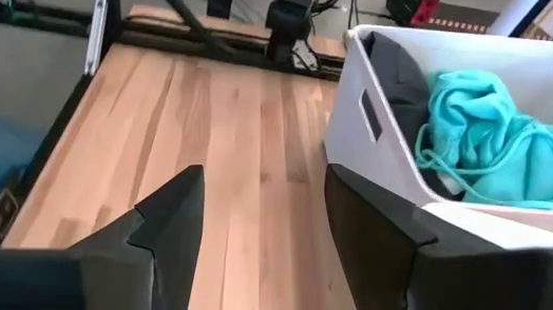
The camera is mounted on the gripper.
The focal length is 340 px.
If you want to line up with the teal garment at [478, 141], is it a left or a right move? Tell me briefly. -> My answer: right.
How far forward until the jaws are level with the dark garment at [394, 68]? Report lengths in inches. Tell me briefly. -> 15in forward.
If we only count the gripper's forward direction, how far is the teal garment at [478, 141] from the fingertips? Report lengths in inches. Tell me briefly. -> Estimated 10in.
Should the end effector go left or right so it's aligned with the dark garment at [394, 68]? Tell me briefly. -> Should be right.
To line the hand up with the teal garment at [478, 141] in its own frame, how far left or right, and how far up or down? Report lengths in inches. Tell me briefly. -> Go 10in right and 4in down.
